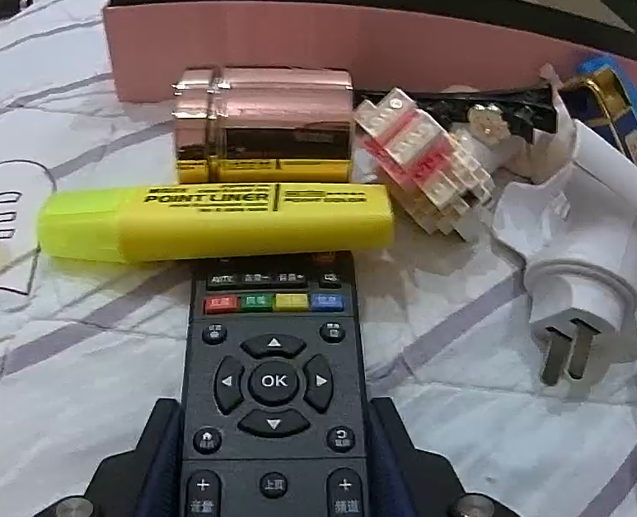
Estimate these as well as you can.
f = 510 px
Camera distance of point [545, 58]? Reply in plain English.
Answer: Approximately 19.4 cm.
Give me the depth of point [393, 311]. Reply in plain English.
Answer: I'd estimate 14.4 cm.
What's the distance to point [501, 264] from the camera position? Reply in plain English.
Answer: Approximately 16.1 cm.
